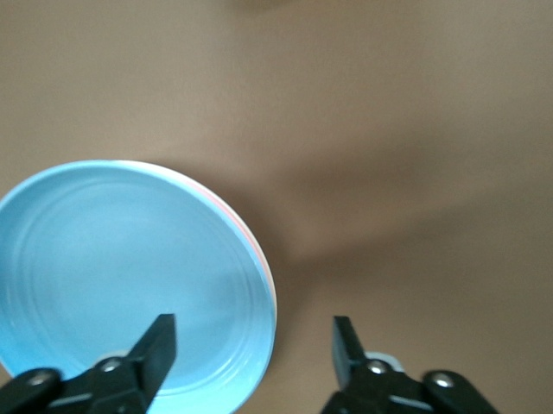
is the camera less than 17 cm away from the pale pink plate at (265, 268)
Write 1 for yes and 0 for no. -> 0
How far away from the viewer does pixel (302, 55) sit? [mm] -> 213 mm or so.
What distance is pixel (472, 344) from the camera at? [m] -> It's 0.24 m away.
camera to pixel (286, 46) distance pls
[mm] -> Depth: 212 mm.
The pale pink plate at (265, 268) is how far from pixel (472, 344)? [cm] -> It's about 16 cm.
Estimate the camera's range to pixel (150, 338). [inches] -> Roughly 5 in.
